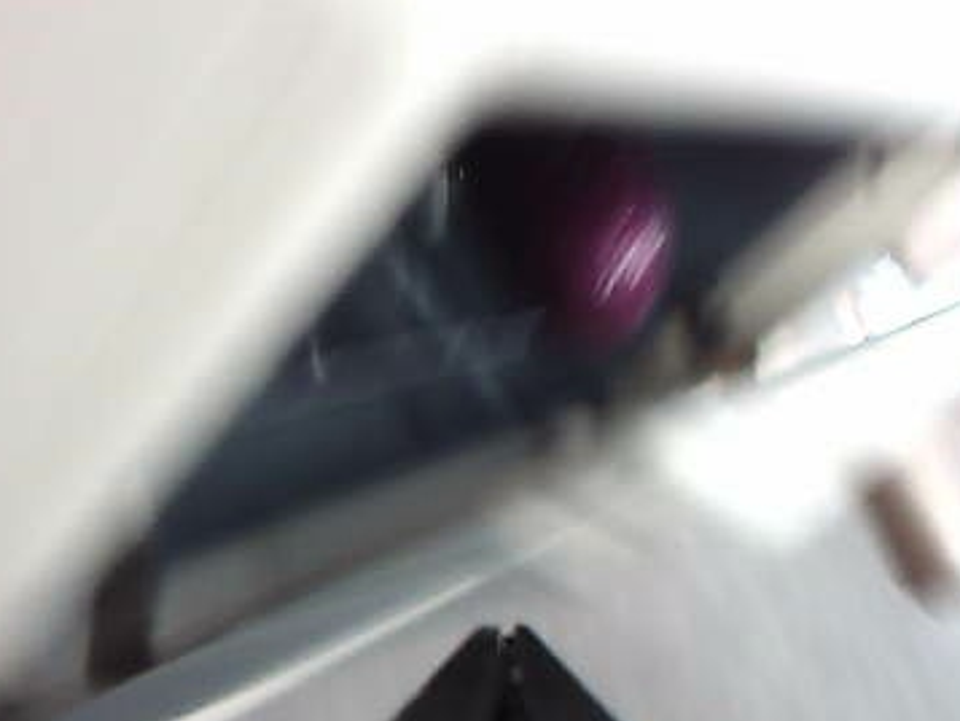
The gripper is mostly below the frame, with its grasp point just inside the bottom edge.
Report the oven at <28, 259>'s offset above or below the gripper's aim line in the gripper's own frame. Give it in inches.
up: 1.7
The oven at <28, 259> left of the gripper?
Yes
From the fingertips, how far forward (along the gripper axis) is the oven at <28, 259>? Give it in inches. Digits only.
0.6
